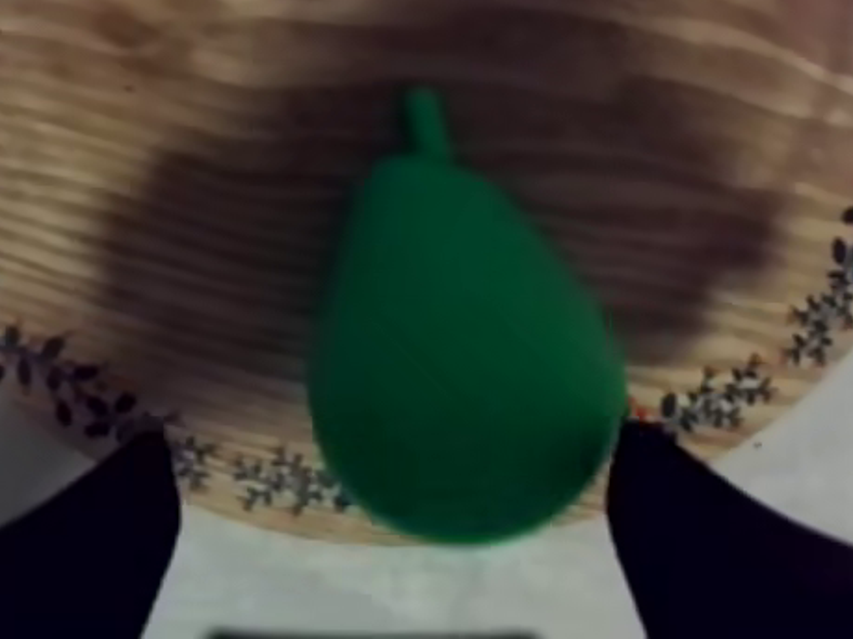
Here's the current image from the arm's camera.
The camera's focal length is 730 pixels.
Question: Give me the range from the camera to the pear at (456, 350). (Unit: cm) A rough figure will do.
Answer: 13 cm

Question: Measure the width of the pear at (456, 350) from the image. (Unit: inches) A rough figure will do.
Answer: 2 in

